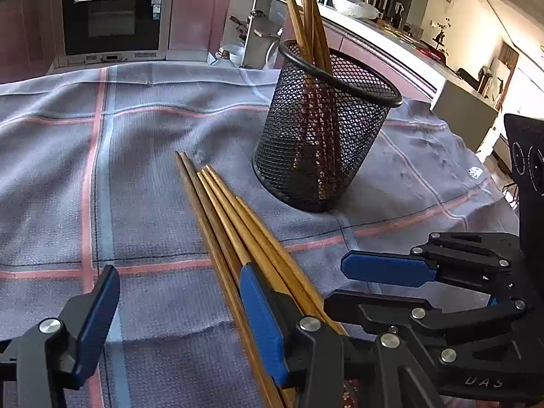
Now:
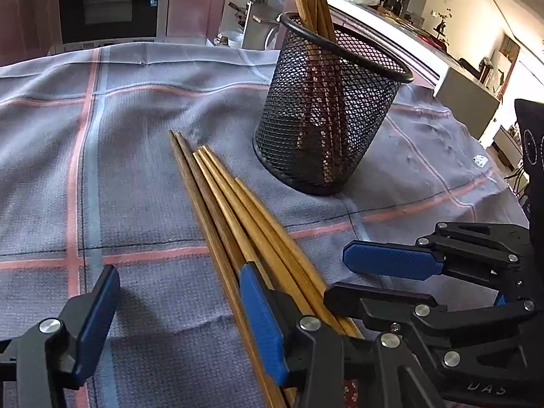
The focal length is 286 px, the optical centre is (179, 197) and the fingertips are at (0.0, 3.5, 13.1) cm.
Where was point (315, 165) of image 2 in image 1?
[310, 185]
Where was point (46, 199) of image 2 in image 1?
[61, 215]
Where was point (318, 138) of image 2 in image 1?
[313, 160]
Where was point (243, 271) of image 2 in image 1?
[243, 272]
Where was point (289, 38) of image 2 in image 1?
[286, 67]
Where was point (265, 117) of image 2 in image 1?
[264, 139]
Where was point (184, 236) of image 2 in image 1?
[189, 250]
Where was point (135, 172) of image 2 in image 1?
[143, 190]
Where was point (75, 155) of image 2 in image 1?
[87, 174]
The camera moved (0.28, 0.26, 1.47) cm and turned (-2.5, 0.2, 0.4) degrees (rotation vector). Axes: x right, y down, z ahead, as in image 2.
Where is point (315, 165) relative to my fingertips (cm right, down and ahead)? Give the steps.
Match in image 1: (310, 185)
Lens distortion: too large to triangulate
Depth by eye ≈ 16.0 cm
Right of the camera ≈ 8.4 cm
Down from the camera ≈ -2.0 cm
From the fingertips = (right, down, depth) - fingertips = (8.4, -2.0, 16.0) - (0.0, 3.5, 13.1) = (8.4, -5.5, 2.9) cm
Between the fingers? no
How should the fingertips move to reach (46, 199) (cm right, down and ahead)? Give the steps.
Match in image 1: (61, 215)
Lens distortion: too large to triangulate
Depth by eye ≈ 14.7 cm
Right of the camera ≈ -7.4 cm
Down from the camera ≈ 0.1 cm
From the fingertips = (right, down, depth) - fingertips = (-7.4, 0.1, 14.7) - (0.0, 3.5, 13.1) = (-7.4, -3.4, 1.6) cm
Between the fingers? no
